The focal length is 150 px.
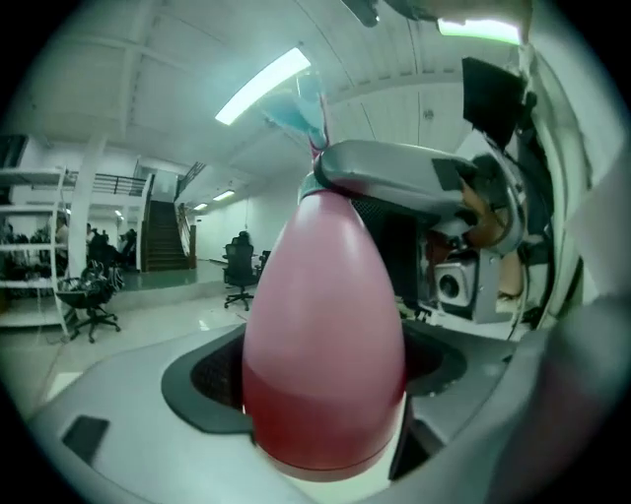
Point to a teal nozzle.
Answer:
[308,117]

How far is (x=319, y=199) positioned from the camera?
79 millimetres

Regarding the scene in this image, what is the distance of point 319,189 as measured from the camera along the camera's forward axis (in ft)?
0.279
